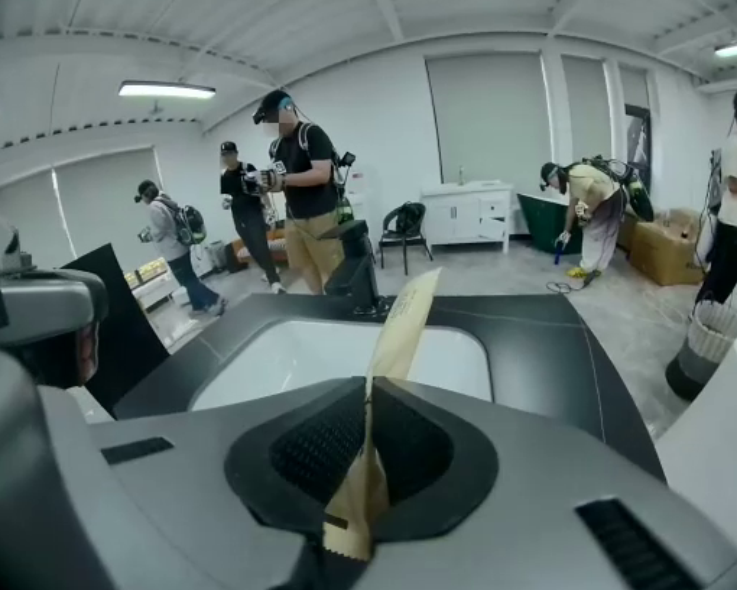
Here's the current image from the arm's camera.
From the viewpoint of this photo, the point at (231,107) is 2.54m away.
The distance of the point at (481,178) from the point at (383,84) is about 1.81m.
In this image, the depth of the point at (308,83) is roughly 2.24m.
Looking at the point at (250,274) and the point at (383,84), the one further back is the point at (250,274).
